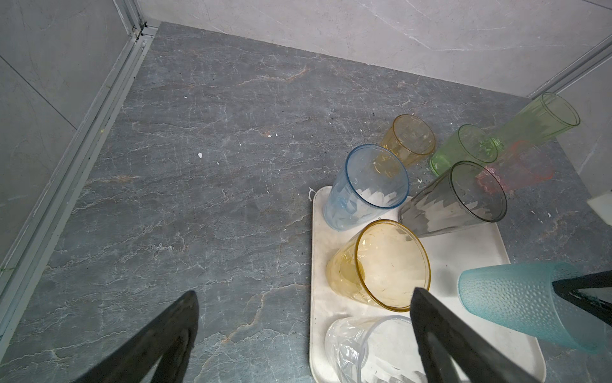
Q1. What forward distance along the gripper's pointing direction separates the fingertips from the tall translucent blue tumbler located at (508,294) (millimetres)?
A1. 111 mm

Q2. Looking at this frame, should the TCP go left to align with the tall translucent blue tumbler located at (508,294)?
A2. no

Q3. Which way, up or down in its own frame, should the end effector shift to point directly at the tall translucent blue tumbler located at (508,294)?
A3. down

